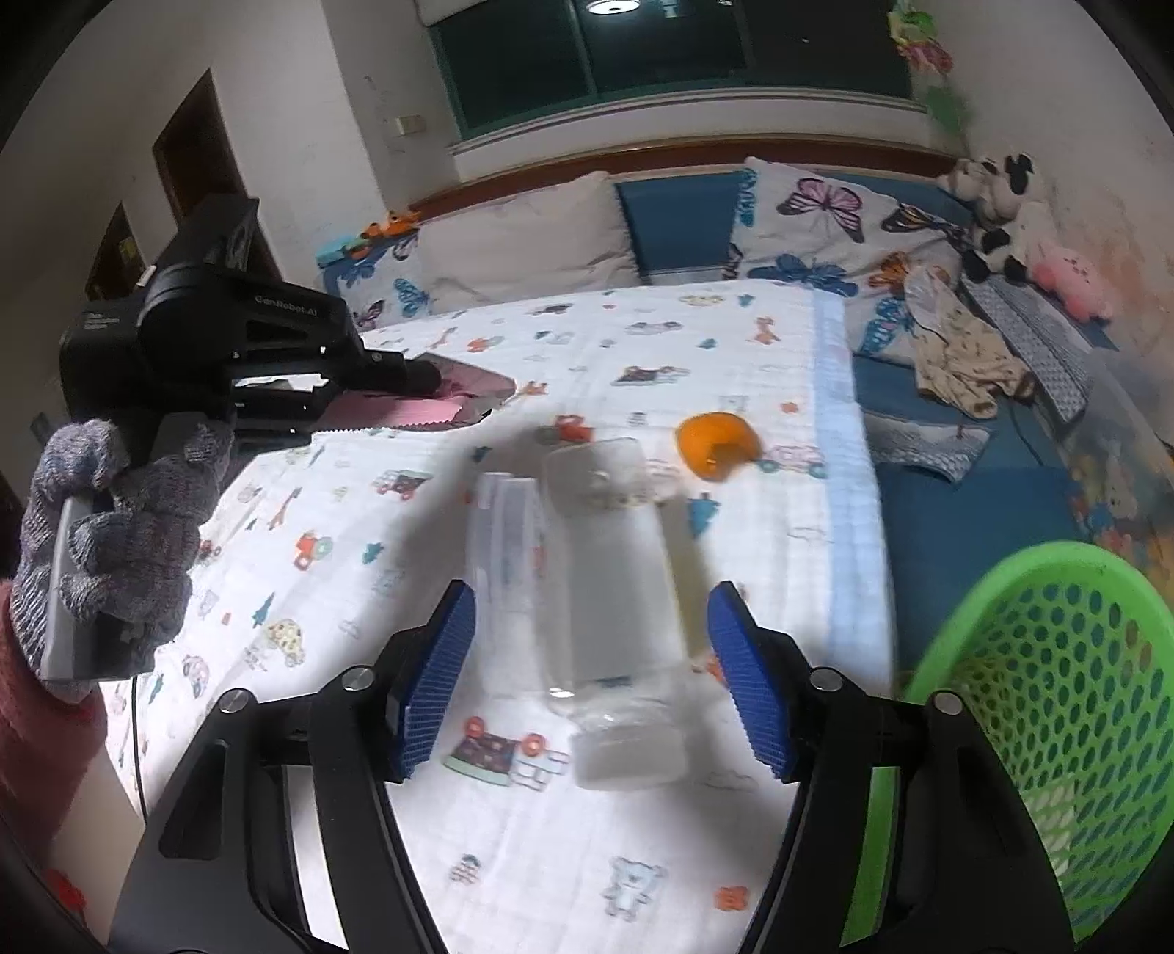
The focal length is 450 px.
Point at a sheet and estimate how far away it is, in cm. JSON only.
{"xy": [660, 345], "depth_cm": 38.7}
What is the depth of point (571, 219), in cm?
101.0
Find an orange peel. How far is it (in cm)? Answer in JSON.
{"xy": [715, 444], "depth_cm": 24.2}
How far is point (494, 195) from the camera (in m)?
1.361
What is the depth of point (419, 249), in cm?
117.1
